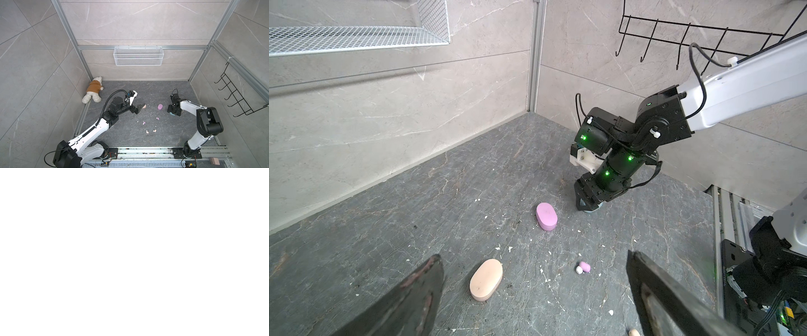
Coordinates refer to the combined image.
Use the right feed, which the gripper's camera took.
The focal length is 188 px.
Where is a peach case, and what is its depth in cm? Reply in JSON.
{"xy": [485, 279], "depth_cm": 31.0}
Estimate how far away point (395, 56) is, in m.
0.417
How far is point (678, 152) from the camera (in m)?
0.623
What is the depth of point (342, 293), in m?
0.297
